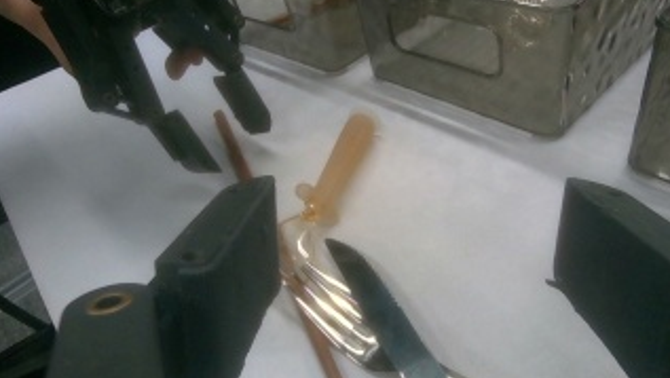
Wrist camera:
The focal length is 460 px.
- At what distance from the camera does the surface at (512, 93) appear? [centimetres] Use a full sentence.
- The surface at (512, 93) appears at a camera distance of 24.3 cm.
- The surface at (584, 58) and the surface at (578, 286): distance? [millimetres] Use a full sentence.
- The distance separating the surface at (584, 58) and the surface at (578, 286) is roughly 174 mm.
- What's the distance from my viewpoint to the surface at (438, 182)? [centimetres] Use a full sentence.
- The surface at (438, 182) has a depth from the camera of 24.5 cm.
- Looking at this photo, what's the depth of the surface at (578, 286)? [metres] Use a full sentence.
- The surface at (578, 286) has a depth from the camera of 0.093 m.
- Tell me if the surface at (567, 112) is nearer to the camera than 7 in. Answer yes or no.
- No.
